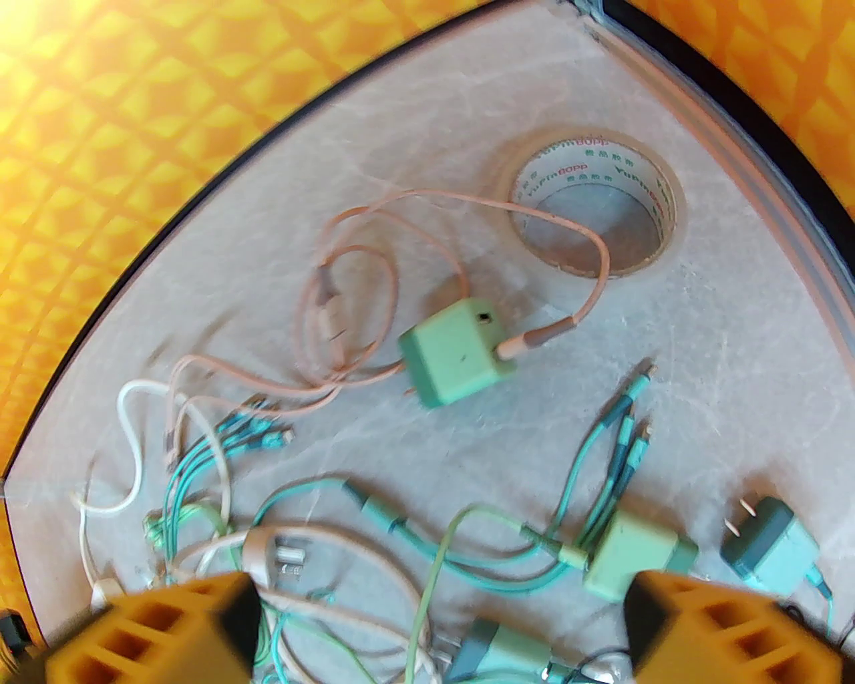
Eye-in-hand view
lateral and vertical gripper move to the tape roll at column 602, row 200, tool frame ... 9.5 cm to the right and 6.3 cm up
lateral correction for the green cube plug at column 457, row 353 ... right
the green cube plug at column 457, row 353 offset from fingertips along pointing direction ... 12.4 cm
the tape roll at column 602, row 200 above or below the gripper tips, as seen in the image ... above
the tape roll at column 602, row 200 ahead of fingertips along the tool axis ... 18.4 cm
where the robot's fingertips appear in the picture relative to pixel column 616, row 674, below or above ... above
